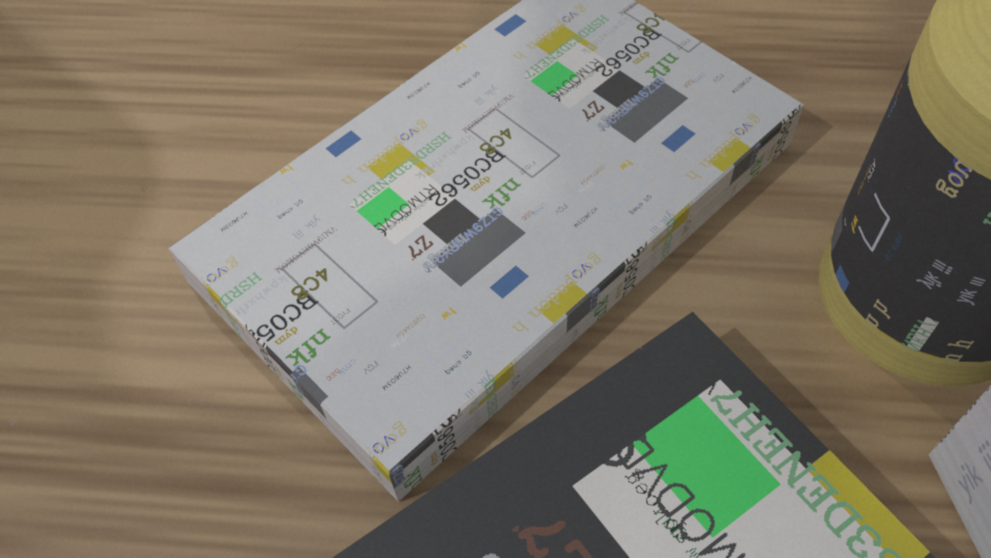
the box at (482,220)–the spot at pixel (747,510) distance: 11.5 centimeters.
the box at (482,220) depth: 29.0 centimeters.
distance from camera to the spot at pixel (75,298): 30.5 centimeters.
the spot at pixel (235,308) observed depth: 27.5 centimeters.
